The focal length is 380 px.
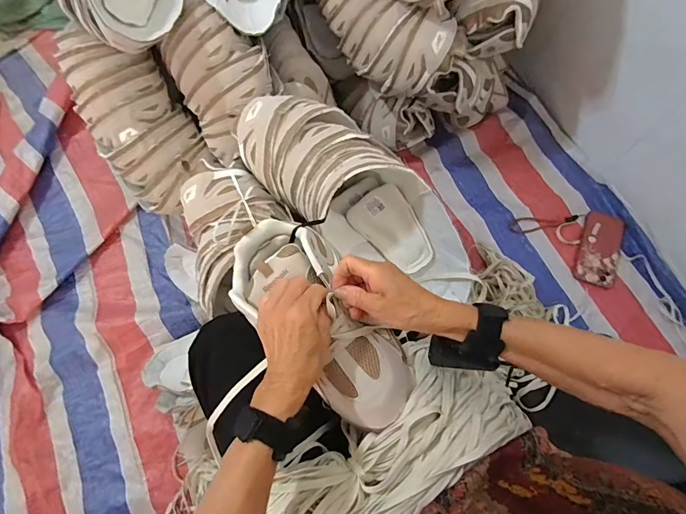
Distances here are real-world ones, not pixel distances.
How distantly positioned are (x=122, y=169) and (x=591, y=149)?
94.4cm

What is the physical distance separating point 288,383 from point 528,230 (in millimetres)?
675

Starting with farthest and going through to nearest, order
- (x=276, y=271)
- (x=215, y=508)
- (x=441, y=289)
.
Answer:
1. (x=441, y=289)
2. (x=276, y=271)
3. (x=215, y=508)

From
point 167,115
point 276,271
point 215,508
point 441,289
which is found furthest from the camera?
point 167,115

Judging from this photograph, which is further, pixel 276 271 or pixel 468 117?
pixel 468 117

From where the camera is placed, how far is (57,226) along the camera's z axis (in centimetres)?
86.7

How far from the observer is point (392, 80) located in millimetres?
673

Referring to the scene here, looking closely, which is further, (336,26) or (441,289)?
(336,26)

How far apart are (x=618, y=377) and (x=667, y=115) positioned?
599 millimetres

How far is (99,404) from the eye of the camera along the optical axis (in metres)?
0.75

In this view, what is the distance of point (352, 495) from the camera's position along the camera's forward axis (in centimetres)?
36.8

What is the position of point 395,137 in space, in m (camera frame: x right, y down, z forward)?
(0.109, -0.249, 0.795)

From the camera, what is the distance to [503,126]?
0.90 meters

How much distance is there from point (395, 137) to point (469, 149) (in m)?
0.20

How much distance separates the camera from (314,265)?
16.10 inches

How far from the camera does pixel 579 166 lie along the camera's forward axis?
851 mm

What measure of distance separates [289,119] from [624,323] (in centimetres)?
74.2

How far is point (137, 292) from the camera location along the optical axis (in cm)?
80.9

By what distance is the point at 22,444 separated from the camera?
720mm

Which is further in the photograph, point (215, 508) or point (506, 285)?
point (506, 285)

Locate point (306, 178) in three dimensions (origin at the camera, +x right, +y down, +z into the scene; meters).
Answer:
(-0.050, -0.107, 0.515)

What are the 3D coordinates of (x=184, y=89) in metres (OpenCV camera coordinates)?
(-0.276, -0.293, 0.665)

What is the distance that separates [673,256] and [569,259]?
0.19 metres
